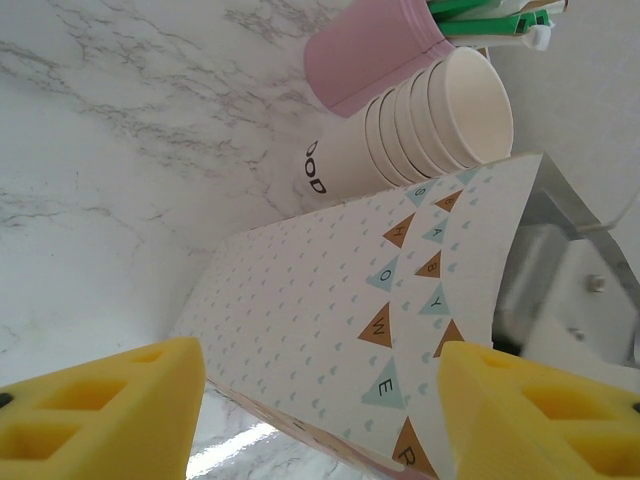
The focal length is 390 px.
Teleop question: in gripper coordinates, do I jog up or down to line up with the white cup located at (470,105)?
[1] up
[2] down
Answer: 1
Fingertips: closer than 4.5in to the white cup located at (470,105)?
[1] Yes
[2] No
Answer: 2
